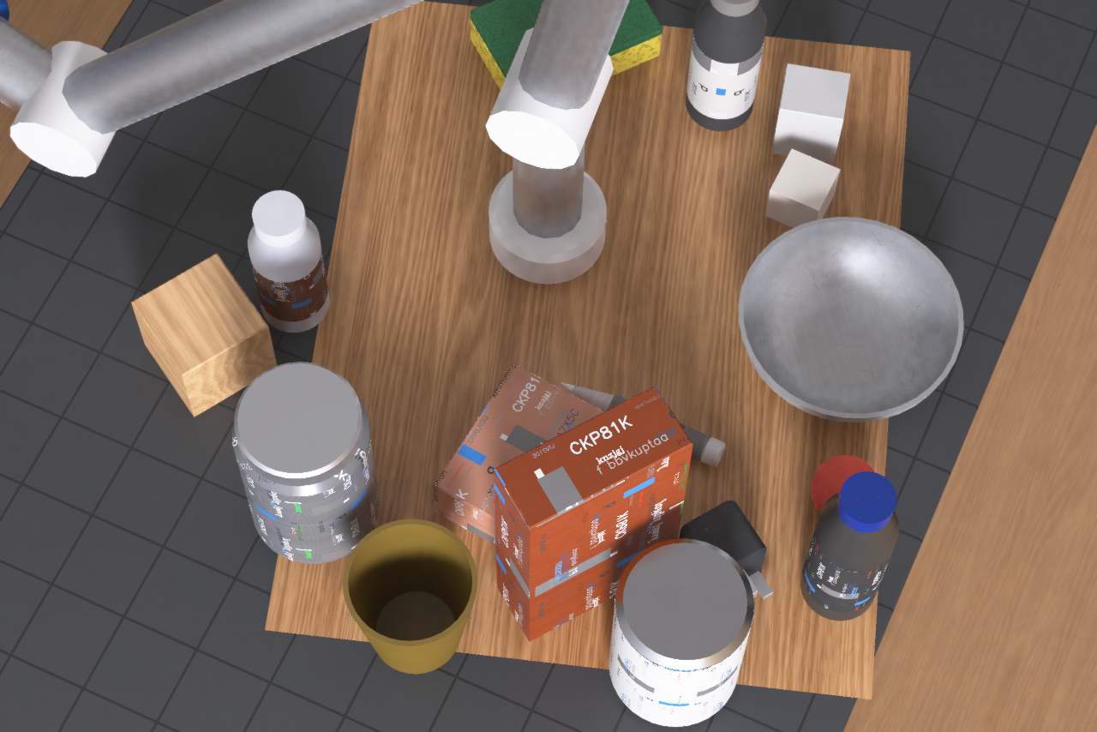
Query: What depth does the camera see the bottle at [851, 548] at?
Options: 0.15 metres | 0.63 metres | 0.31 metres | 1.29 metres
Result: 1.29 metres
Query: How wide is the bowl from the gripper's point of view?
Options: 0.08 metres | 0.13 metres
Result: 0.13 metres
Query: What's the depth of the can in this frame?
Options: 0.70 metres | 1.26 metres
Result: 1.26 metres
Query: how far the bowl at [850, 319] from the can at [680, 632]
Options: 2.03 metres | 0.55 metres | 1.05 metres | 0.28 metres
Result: 0.28 metres
